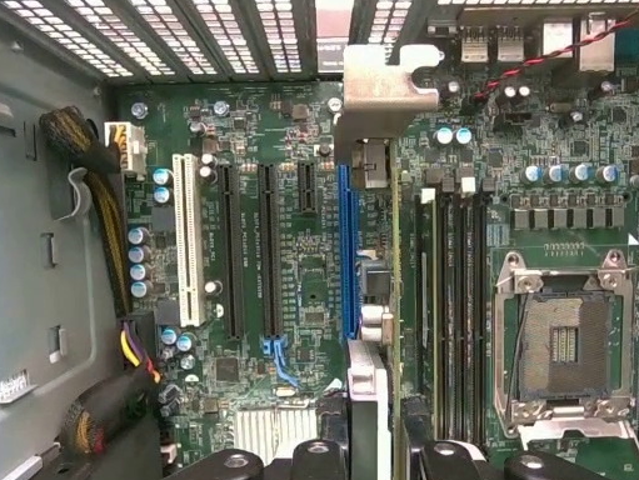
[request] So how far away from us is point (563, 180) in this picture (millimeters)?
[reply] 255 millimeters
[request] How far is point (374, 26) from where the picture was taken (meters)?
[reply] 0.190 meters
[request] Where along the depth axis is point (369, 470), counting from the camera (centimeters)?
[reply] 13.2 centimeters
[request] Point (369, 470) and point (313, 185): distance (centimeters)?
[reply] 15.1 centimeters
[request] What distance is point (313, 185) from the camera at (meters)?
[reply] 0.251 meters
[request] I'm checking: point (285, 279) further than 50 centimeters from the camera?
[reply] no
